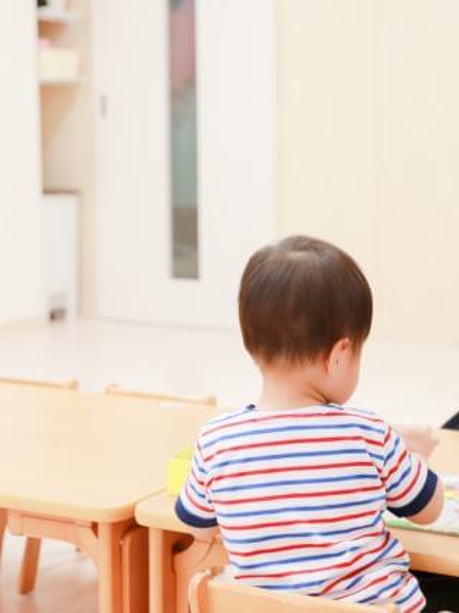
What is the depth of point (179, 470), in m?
2.13
